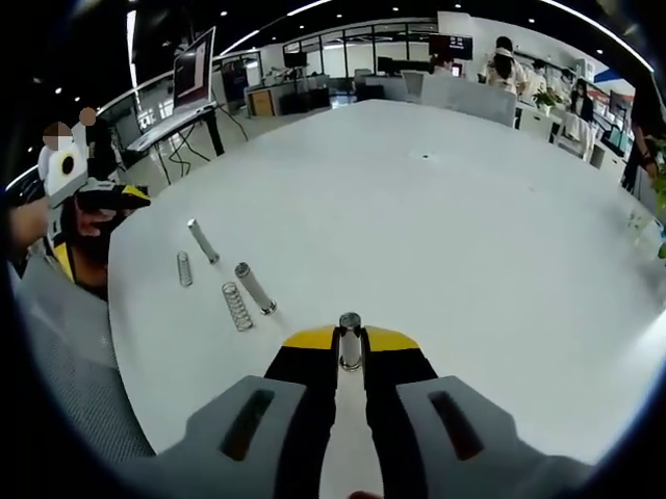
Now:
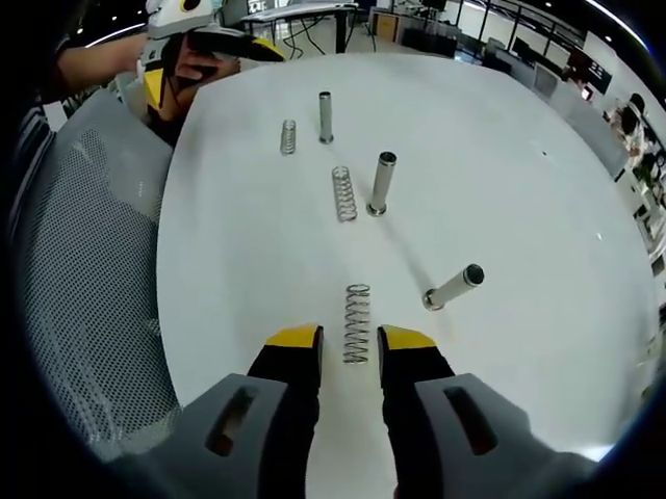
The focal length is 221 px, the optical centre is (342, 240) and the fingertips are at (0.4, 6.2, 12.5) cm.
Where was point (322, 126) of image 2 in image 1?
[204, 250]
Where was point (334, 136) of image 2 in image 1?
[219, 254]
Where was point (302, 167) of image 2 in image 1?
[200, 294]
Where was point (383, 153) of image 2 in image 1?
[237, 266]
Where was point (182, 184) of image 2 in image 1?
[123, 342]
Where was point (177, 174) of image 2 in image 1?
[117, 331]
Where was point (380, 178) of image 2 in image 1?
[247, 286]
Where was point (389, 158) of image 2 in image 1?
[244, 269]
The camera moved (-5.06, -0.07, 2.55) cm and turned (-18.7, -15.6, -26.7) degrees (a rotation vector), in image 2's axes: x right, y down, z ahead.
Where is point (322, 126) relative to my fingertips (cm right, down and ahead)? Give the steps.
In image 1: (204, 250)
Lens distortion: too large to triangulate
Depth ≈ 21.2 cm
Right of the camera ≈ -2.2 cm
Down from the camera ≈ -12.1 cm
From the fingertips = (right, down, depth) - fingertips = (-2.2, -12.1, 21.2) - (0.4, 6.2, 12.5) = (-2.6, -18.3, 8.7) cm
Between the fingers? no
